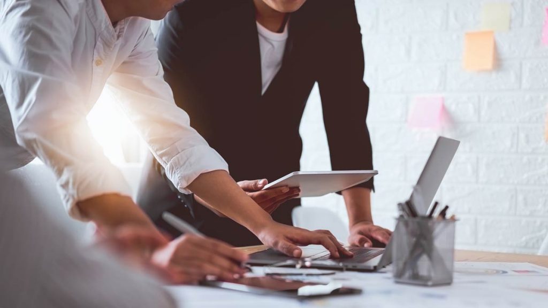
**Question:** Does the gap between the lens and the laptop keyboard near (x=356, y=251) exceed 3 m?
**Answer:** No

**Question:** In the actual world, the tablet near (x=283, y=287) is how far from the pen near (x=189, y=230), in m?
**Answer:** 0.15

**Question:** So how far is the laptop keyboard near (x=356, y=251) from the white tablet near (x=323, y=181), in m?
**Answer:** 0.14

